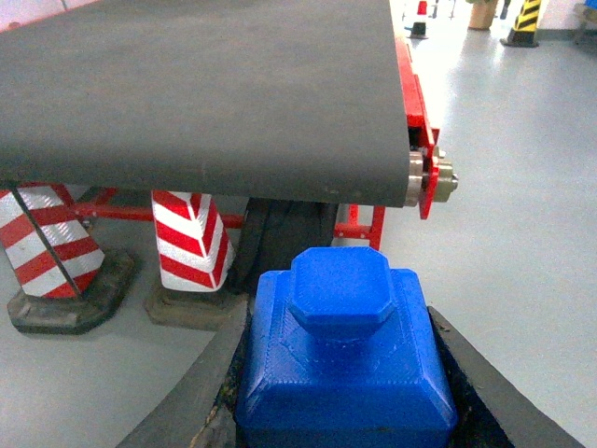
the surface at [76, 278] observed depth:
122.7 cm.
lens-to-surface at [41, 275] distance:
118.6 cm.
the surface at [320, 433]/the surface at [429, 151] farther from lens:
The surface at [429, 151].
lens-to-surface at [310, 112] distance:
67.0 cm.
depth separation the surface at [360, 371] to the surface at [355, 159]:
48.9 cm.
